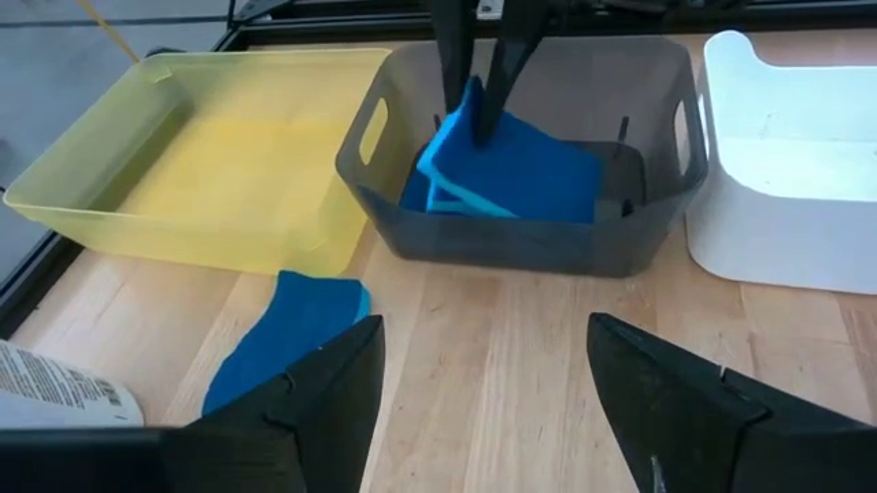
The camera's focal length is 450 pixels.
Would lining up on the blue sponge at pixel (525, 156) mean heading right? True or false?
true
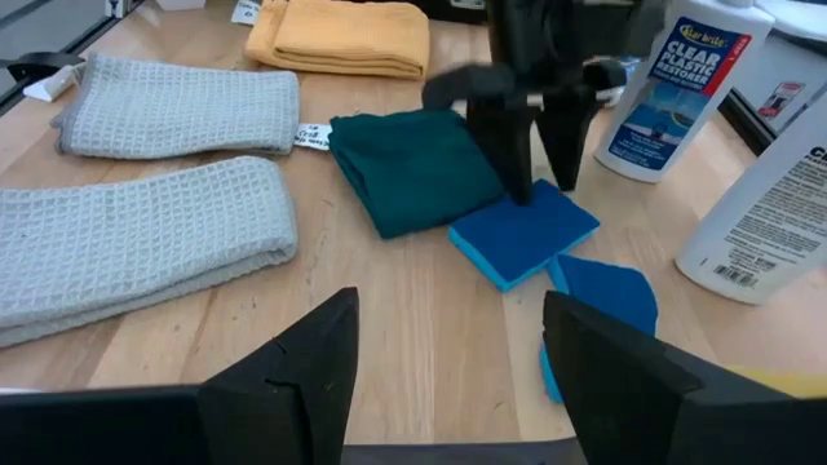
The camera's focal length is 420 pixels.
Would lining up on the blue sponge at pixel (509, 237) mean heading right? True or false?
true
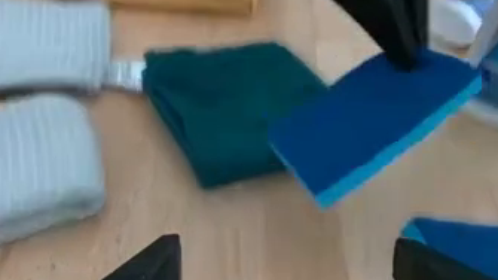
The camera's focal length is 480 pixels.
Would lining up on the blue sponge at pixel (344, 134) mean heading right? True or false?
true
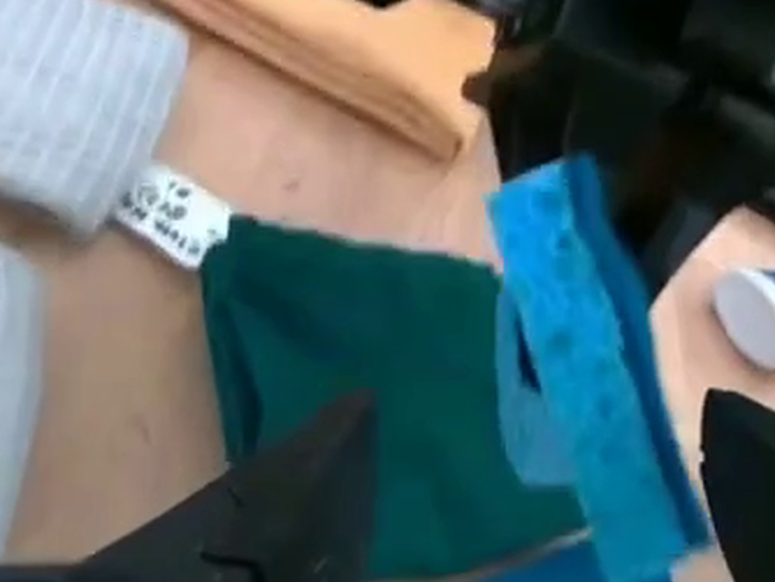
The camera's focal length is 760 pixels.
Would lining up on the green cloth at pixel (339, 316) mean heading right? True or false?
false
